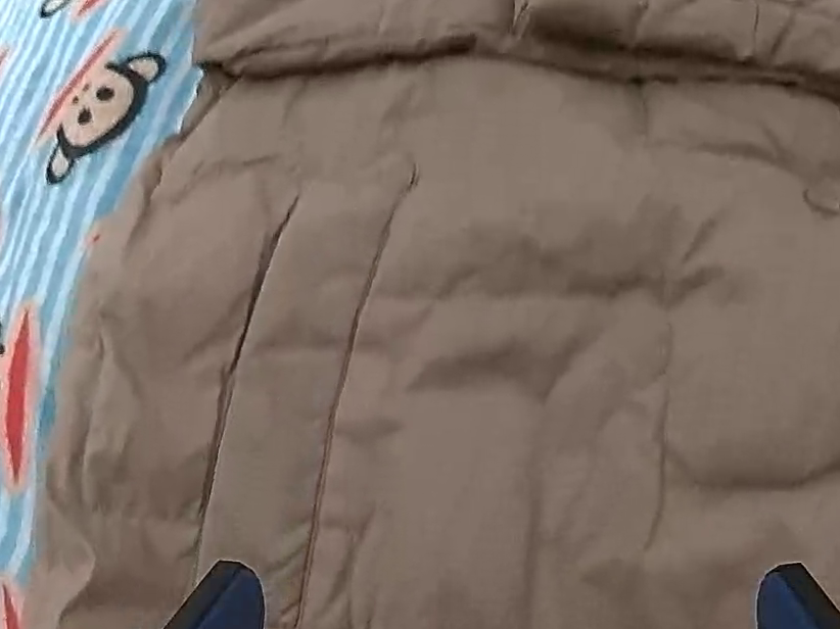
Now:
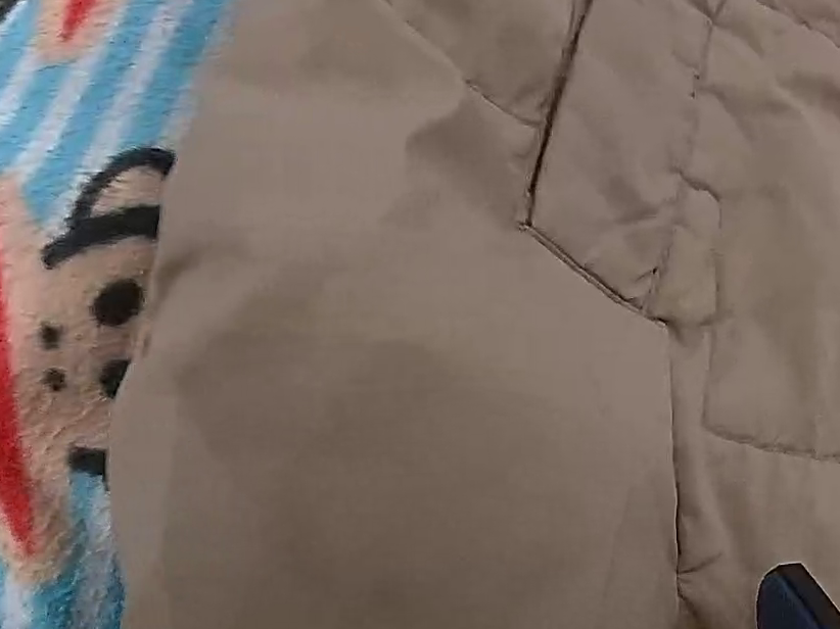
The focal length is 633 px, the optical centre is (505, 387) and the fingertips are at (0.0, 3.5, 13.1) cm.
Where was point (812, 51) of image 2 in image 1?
[456, 324]
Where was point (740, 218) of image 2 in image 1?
[366, 542]
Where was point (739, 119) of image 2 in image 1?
[365, 448]
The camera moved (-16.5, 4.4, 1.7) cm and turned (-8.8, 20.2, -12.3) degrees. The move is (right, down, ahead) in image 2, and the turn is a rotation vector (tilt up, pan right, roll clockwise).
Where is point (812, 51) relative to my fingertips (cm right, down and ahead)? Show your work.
Match in image 1: (456, 324)
Lens distortion: too large to triangulate
Depth ≈ 15.7 cm
Right of the camera ≈ 9.4 cm
Down from the camera ≈ -10.3 cm
Offset = (right, down, depth) - fingertips = (9.4, -10.3, 15.7) - (0.0, 3.5, 13.1) = (9.4, -13.8, 2.6) cm
Between the fingers? no
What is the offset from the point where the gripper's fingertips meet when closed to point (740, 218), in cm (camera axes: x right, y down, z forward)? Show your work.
Match in image 1: (366, 542)
Lens distortion: large, but it has little effect on this depth
Without the rotation = (366, 542) rotated by (8.8, -20.2, 12.3) degrees = (83, 395)
Shift in x = 83 - 740 = -657 px
Pixels from centre = 83 - 505 = -422 px
Depth = (focal length × move right - pixels from centre × move ahead) / shift = (633 × (-16.5) - (-422) × 1.7) / (-657) = (-10444.5 - (-717.4)) / (-657) = -9727.1 / (-657) = 14.8 cm
Right of the camera ≈ 5.9 cm
Down from the camera ≈ -4.2 cm
Offset = (right, down, depth) - fingertips = (5.9, -4.2, 14.8) - (0.0, 3.5, 13.1) = (5.9, -7.7, 1.7) cm
Between the fingers? no
